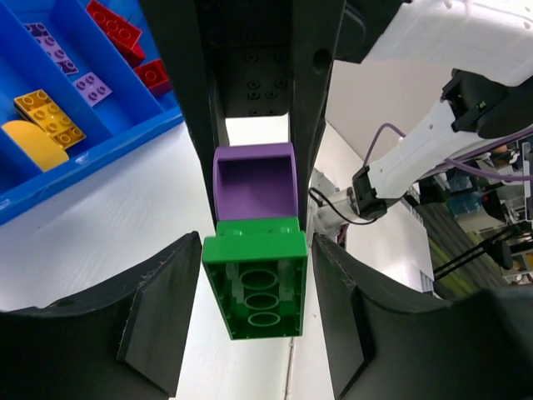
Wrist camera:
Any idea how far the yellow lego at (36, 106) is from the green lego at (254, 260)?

34.4 centimetres

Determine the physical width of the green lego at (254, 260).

3.5 centimetres

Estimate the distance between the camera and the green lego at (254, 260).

11.4 centimetres

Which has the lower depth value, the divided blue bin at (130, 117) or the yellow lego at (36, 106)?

the yellow lego

